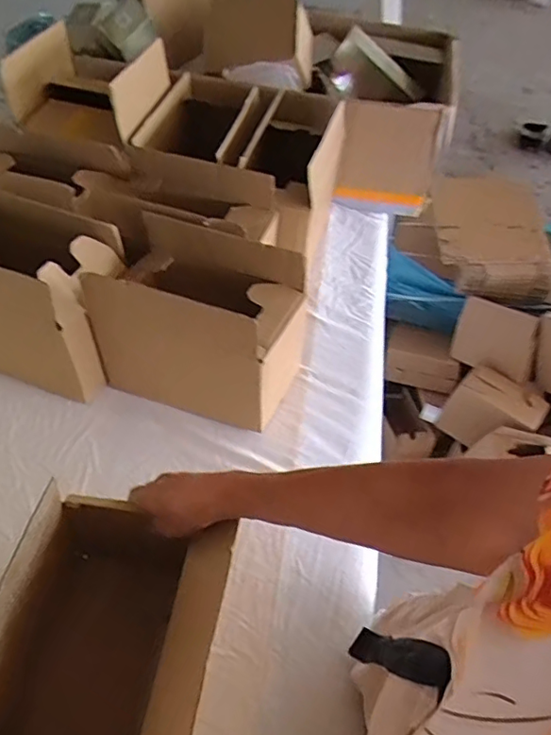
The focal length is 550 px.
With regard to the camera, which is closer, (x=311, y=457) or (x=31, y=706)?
(x=31, y=706)

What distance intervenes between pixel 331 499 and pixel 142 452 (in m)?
0.411

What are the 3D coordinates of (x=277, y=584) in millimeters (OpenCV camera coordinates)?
(3, 253, 647)

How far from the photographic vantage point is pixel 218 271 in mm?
727

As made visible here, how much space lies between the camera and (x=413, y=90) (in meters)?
1.192

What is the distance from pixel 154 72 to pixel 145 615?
0.782m

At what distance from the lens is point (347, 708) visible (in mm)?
583

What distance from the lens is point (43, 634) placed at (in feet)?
1.850

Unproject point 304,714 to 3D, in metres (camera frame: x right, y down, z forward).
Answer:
(0.030, 0.363, 0.578)

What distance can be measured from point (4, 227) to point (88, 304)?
20.2 cm

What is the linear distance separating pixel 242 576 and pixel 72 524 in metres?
0.203

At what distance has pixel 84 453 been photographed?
2.428ft

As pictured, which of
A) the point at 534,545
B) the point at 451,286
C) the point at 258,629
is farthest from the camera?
the point at 451,286

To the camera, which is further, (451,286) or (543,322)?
(451,286)

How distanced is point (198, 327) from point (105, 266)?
0.185 m

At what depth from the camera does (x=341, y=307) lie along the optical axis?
37.80 inches

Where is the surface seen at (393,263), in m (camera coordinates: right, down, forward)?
(0.306, -0.270, 1.428)

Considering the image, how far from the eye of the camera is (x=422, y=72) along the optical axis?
123.2cm

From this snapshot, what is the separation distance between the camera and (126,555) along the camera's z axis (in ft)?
2.059

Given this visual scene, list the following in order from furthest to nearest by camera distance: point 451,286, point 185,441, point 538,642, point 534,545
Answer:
1. point 451,286
2. point 185,441
3. point 534,545
4. point 538,642

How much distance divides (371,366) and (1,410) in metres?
0.549

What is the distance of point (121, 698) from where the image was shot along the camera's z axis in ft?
1.803

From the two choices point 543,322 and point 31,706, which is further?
point 543,322
